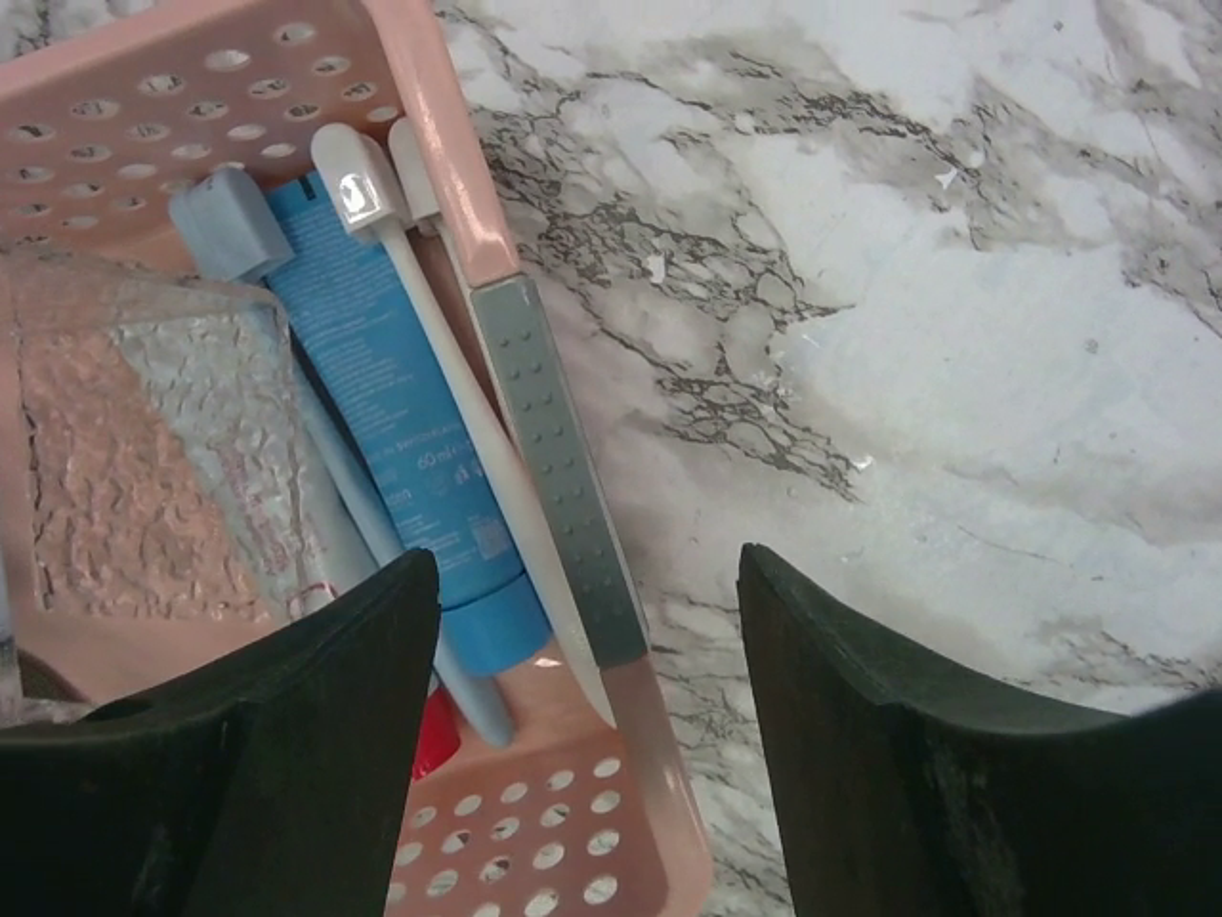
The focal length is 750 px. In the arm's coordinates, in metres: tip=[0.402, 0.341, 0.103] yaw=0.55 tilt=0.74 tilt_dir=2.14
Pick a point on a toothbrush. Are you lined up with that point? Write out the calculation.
Toothbrush: at (354, 167)
Spot straight below the gripper: (587, 562)
Error right in the picture ≈ -0.059 m
Error up in the picture ≈ 0.089 m
Picture right, in the arm's axes = (cos(yaw), sin(yaw)) = (cos(0.55), sin(0.55)) = (0.853, 0.523)
Picture up, in the arm's axes = (-sin(yaw), cos(yaw)) = (-0.523, 0.853)
Move = error right × picture right + error up × picture up = -0.059 × (0.853, 0.523) + 0.089 × (-0.523, 0.853) = (-0.097, 0.045) m
Target = tip + move = (0.402, 0.341) + (-0.097, 0.045) = (0.305, 0.386) m
Distance to move = √((-0.097)² + 0.045²) = 0.107 m
Lined up (within 0.02 m)? 0.107 ≥ 0.02, so no
